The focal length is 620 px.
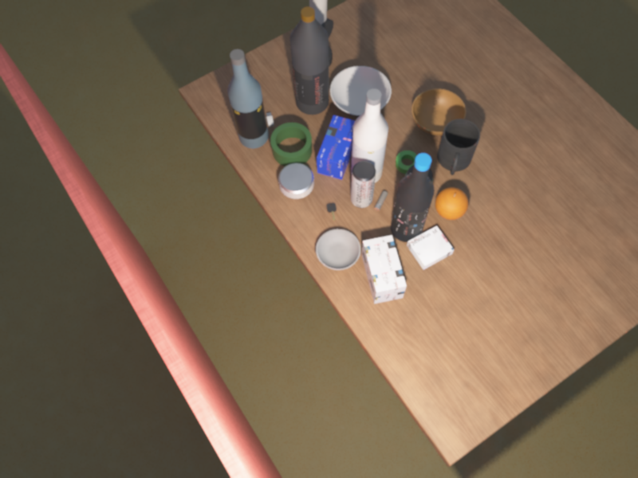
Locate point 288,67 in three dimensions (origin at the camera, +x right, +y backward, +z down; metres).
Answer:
(-0.083, -1.665, -0.462)

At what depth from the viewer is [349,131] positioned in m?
1.488

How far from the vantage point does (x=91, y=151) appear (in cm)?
237.1

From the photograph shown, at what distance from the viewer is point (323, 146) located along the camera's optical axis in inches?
57.95

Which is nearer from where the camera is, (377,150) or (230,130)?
(377,150)

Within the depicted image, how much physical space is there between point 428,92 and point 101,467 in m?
1.464

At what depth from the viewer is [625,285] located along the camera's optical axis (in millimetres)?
1389

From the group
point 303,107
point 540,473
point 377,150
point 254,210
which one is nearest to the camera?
point 377,150

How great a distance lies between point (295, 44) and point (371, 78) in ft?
0.986

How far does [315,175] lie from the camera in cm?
152.4

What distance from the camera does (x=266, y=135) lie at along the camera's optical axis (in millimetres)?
1551

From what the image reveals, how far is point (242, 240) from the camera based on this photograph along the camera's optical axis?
2.201 meters

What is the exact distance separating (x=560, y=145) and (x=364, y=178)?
54.3cm

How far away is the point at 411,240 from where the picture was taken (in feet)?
4.651

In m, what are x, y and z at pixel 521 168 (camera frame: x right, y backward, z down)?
(0.498, -1.520, -0.173)

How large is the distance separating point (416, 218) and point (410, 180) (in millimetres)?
116

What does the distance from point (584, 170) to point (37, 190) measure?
187.3cm

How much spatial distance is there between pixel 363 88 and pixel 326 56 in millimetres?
220

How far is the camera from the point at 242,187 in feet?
7.518

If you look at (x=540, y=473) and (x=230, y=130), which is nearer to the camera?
(x=230, y=130)

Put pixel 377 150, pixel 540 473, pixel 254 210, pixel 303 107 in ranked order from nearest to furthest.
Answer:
pixel 377 150 < pixel 303 107 < pixel 540 473 < pixel 254 210

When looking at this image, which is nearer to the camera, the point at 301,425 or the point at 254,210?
the point at 301,425

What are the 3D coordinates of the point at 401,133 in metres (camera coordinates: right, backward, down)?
(0.209, -1.570, -0.268)
